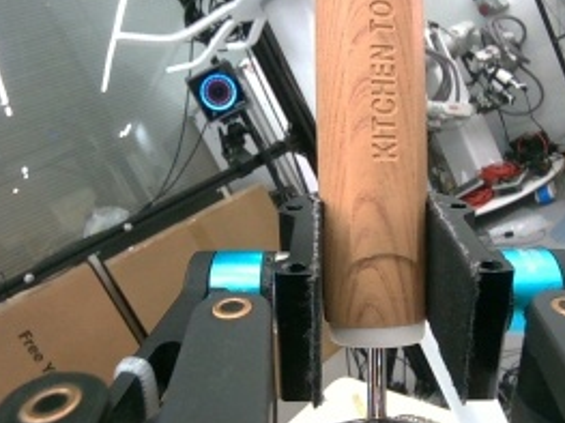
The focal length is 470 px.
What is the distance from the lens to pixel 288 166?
148.3 cm

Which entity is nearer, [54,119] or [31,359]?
[31,359]

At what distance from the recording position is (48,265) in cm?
116.0

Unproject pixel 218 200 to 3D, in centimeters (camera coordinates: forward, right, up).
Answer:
(226.7, -30.0, 5.0)

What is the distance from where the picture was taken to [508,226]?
2.441m

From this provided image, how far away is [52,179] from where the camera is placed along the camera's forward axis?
258.4 cm

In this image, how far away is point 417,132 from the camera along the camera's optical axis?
0.098 meters

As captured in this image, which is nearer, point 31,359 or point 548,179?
point 31,359

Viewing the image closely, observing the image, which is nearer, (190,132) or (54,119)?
(54,119)

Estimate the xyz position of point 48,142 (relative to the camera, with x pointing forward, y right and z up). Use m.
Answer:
(2.595, -1.234, 0.364)

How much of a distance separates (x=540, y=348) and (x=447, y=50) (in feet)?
9.720

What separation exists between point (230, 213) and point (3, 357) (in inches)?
38.87

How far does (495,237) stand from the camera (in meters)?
2.411

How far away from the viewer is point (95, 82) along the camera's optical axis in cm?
271.1

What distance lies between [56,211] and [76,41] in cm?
94.3

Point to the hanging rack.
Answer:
(224, 9)

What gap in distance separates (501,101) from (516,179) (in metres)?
0.461

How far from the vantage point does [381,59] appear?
3.78 inches
